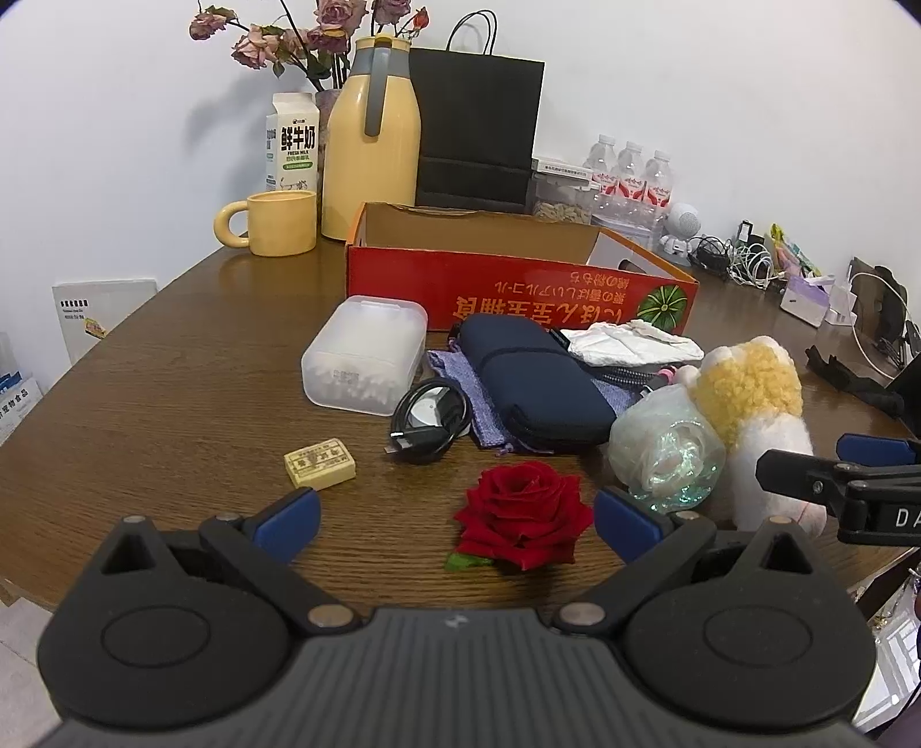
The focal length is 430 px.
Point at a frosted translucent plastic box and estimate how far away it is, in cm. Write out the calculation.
Location: (360, 365)
Edges: (310, 344), (419, 362)
Apparent size = √((419 − 310)² + (362 − 344)²) = 110 px
True size ≈ 6.5 cm
Depth = focal length × true size / apparent size = 430 × 6.5 / 110 = 25.4 cm
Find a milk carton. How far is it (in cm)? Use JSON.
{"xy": [292, 128], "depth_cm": 54.9}
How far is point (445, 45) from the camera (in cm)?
61.8
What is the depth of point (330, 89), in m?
0.571
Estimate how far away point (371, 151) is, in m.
0.508
